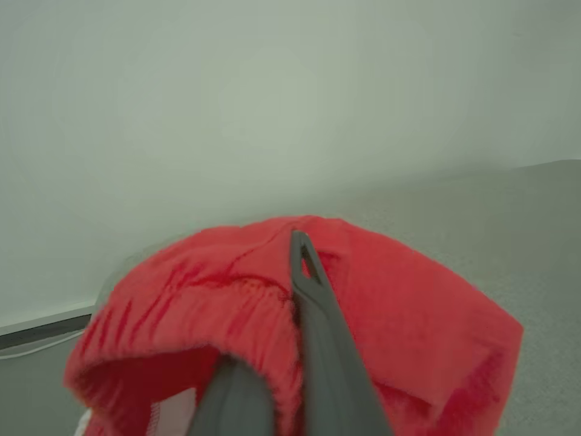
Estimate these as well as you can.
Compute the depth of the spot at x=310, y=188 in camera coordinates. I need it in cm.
51.4

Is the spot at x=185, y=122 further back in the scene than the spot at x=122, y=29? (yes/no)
Yes

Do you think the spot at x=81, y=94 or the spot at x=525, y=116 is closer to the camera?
spot at x=81, y=94

